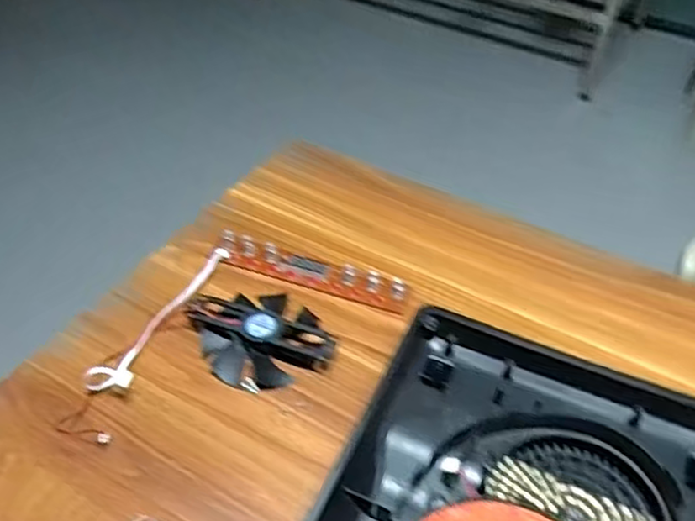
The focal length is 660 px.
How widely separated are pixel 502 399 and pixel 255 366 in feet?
0.68

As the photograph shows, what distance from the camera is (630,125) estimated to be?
2385 millimetres

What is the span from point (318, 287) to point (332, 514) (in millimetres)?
239

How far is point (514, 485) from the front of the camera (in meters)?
0.49

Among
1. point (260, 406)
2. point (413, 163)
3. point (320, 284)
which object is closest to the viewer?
point (260, 406)

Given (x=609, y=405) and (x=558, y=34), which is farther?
(x=558, y=34)

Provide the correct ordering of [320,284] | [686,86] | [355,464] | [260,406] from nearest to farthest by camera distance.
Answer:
[355,464]
[260,406]
[320,284]
[686,86]

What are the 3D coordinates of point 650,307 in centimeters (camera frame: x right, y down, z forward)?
(29.7, 4.6, 65.0)

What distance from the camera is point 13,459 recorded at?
512 millimetres

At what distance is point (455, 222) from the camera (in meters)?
0.73

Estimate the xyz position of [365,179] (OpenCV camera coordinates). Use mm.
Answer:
(20, -91, 742)

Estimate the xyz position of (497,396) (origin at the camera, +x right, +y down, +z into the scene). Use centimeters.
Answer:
(11.7, 10.6, 51.7)

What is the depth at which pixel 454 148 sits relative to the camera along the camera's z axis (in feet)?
8.49

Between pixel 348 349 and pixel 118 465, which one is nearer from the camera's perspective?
pixel 118 465

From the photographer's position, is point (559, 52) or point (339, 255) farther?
point (559, 52)

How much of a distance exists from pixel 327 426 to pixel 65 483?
0.20 meters

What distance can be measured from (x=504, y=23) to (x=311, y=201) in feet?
7.20

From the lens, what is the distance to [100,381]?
549mm

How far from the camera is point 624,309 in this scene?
2.136 ft

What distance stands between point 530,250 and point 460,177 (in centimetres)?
192.6

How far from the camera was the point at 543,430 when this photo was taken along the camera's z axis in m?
0.50

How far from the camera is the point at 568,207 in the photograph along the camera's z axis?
2516 millimetres

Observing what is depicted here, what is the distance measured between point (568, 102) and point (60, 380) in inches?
89.94
